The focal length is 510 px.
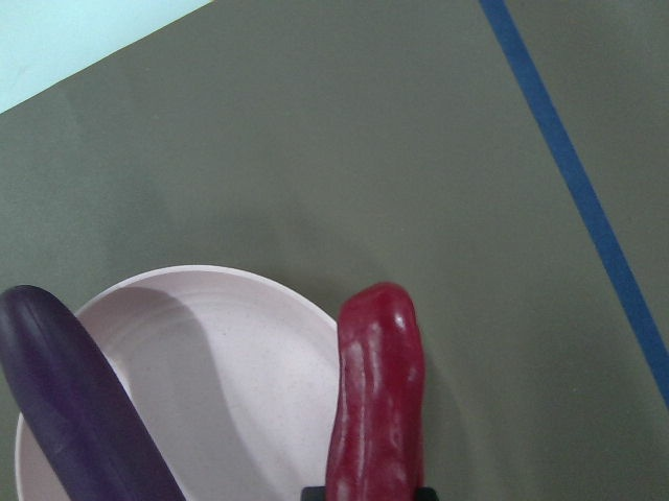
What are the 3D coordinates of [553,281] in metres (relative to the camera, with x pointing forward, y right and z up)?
(0.239, 0.081, -0.014)

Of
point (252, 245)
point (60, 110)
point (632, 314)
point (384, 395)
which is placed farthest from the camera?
point (60, 110)

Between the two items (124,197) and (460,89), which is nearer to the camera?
(460,89)

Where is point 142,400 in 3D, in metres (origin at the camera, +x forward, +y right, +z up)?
(0.273, -0.127, -0.080)

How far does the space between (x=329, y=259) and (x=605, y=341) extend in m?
0.137

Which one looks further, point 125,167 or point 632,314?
point 125,167

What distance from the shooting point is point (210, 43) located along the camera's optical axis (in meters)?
0.276

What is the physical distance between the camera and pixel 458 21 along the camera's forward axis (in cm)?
25.4

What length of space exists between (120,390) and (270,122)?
150 millimetres

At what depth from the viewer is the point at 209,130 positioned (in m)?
0.273

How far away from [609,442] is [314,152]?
0.649 ft

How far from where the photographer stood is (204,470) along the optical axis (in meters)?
0.264

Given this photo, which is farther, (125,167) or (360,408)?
(125,167)

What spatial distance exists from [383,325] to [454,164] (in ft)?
0.379

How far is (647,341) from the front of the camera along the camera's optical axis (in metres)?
0.230

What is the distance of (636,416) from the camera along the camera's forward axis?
9.05 inches

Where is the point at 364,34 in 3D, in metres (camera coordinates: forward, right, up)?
(0.261, -0.008, 0.111)

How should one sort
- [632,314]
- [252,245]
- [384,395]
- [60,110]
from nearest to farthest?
[384,395] → [632,314] → [252,245] → [60,110]

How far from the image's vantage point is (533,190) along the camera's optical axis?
242 millimetres

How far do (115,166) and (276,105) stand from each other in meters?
0.098

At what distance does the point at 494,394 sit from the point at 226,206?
0.545ft

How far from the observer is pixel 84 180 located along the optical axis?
28.5 centimetres

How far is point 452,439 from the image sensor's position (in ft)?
0.805
